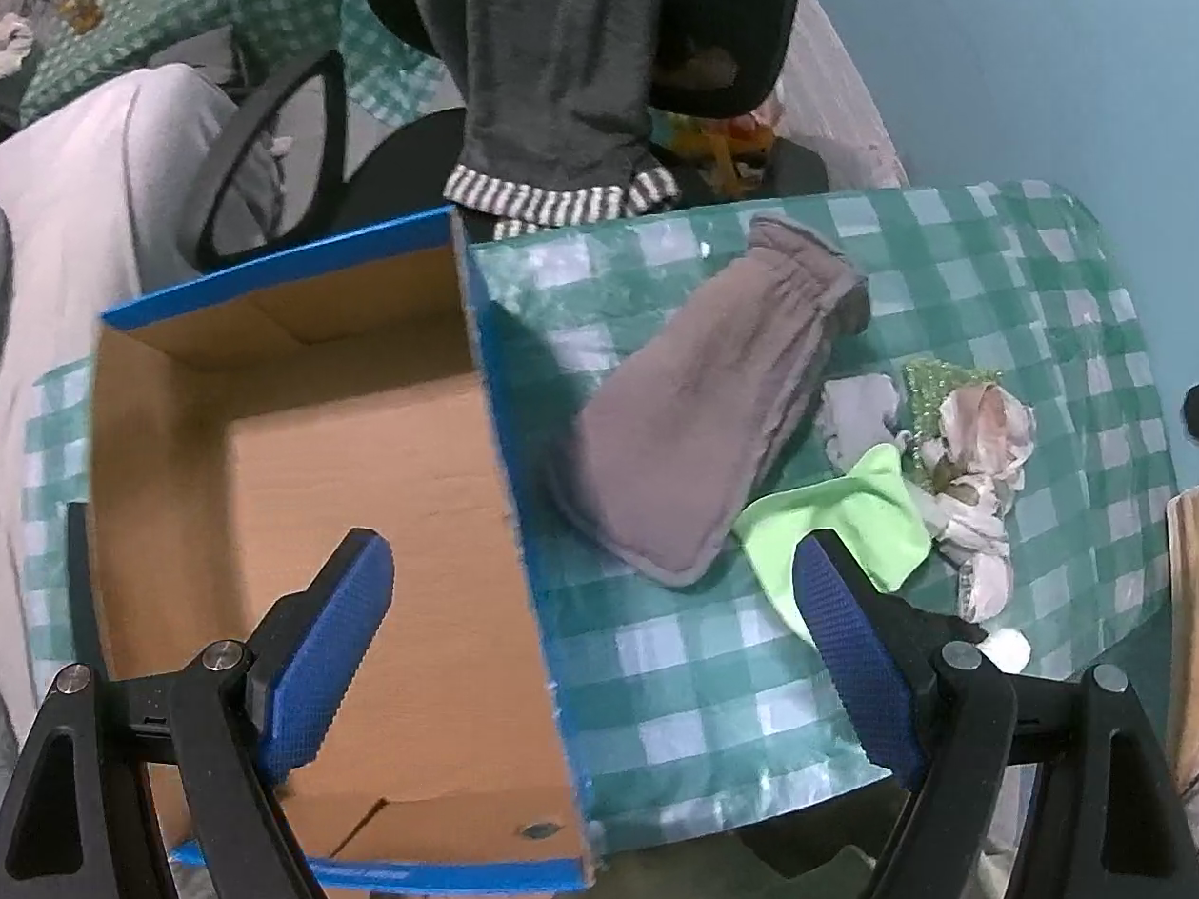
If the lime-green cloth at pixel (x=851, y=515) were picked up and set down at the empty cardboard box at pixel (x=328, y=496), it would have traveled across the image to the left.
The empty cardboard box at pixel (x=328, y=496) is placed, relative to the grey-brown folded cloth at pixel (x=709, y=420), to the left in this shot.
